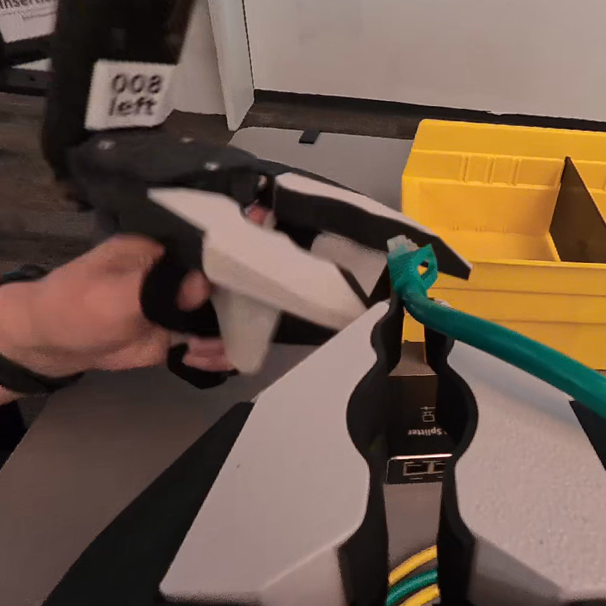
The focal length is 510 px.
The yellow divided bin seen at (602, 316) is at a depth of 11.8 inches.
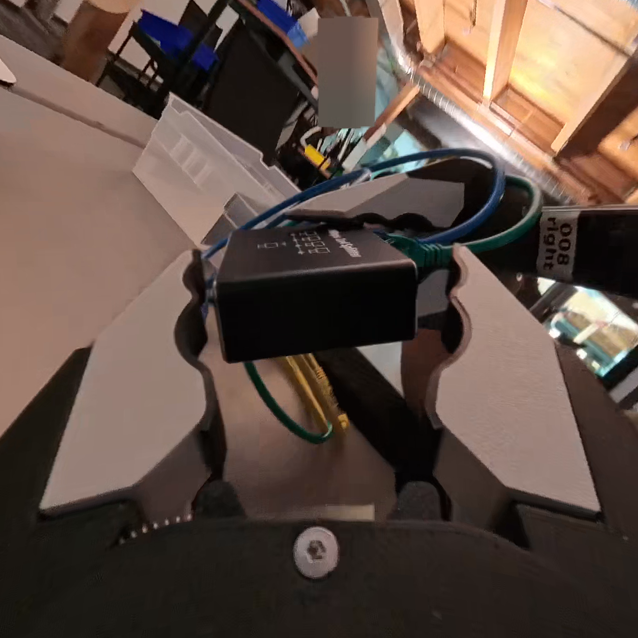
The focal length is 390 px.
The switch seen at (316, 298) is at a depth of 4.6 inches.
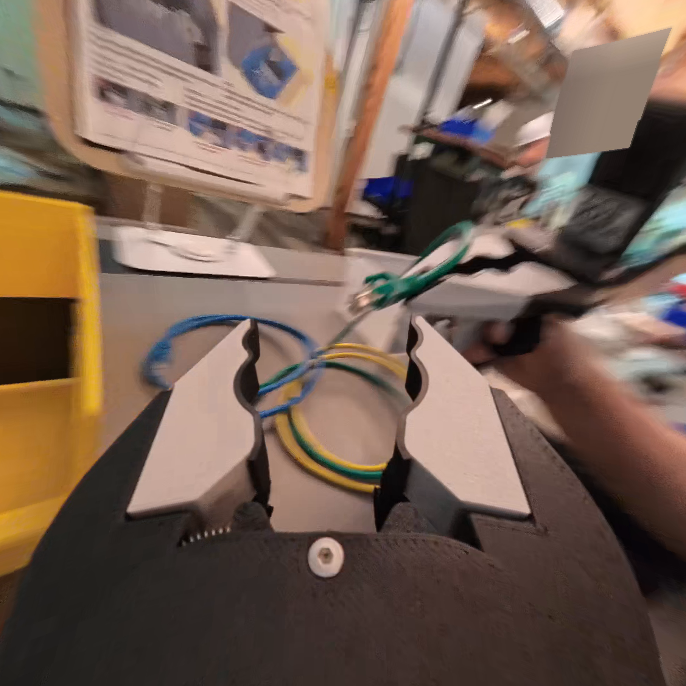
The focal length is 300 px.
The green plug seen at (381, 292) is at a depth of 5.6 inches.
